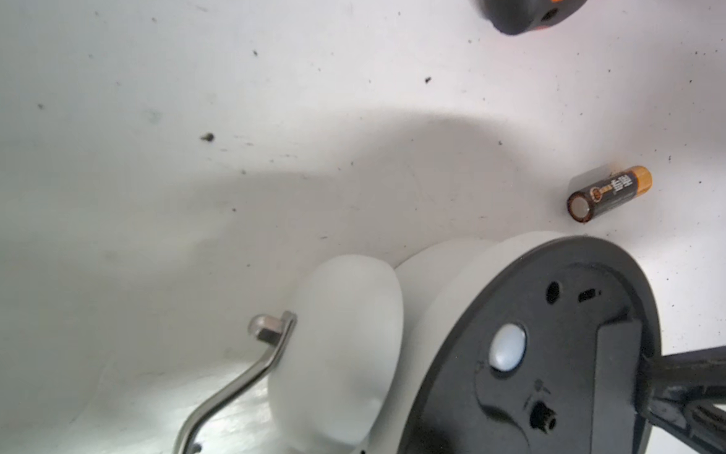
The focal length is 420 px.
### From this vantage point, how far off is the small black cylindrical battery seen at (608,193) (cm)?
17.6 centimetres, roughly.

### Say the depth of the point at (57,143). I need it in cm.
It's about 10.4 centimetres away.

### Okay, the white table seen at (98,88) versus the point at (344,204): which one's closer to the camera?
Looks like the white table seen at (98,88).

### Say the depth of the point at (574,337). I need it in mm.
The point at (574,337) sits about 110 millimetres away.

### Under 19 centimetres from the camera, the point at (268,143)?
Yes.

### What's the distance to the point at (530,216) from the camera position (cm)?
It's 17.2 centimetres away.

